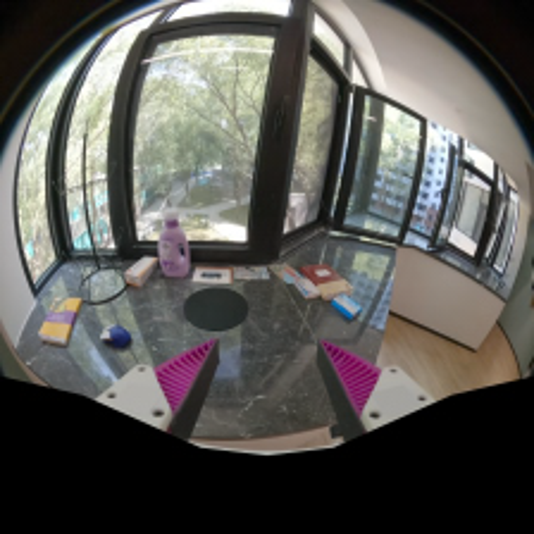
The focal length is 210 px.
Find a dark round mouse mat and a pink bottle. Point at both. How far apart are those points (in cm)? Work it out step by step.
Dark round mouse mat: pixel (215, 308), depth ≈ 67.4 cm
Pink bottle: pixel (172, 244), depth ≈ 72.0 cm
Gap across the image ≈ 28.7 cm
Depth gap = 72.0 - 67.4 = 4.6 cm
Total distance = sqrt(gap across the image^2 + depth gap^2) = sqrt(28.7^2 + 4.6^2) = 29.1 cm
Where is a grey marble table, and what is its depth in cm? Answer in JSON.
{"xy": [268, 346], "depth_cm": 56.5}
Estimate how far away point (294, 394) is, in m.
0.436
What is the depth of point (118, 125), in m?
0.482
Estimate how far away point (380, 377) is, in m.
0.089
